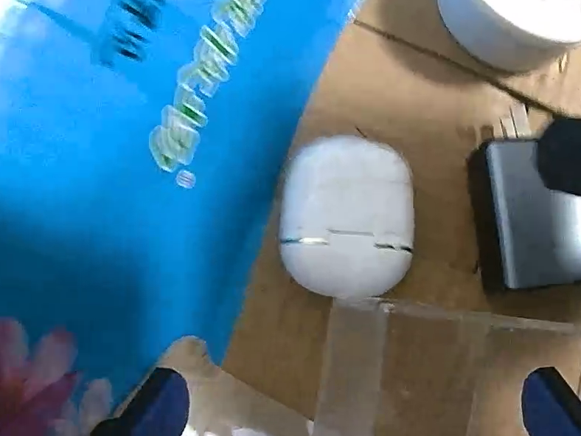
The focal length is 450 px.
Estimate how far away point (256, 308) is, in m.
0.16
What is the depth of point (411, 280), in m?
0.16
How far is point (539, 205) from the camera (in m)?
0.14
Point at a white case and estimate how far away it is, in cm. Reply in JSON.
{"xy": [346, 225], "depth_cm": 14.0}
